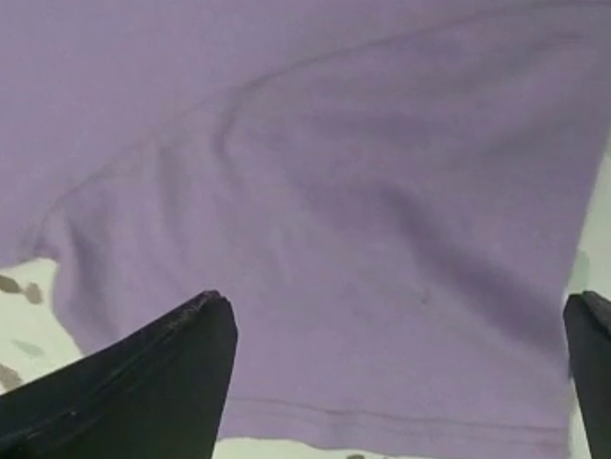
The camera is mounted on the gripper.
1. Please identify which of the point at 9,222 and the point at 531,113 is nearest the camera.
The point at 531,113 is in front.
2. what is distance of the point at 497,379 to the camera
About 25.2 centimetres.
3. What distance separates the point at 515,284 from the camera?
Approximately 23.4 centimetres.
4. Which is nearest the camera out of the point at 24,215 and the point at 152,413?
It's the point at 152,413.
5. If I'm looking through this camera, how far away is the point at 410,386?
It's about 26.5 centimetres away.
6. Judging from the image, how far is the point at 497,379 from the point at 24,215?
Roughly 18.9 centimetres in a straight line.
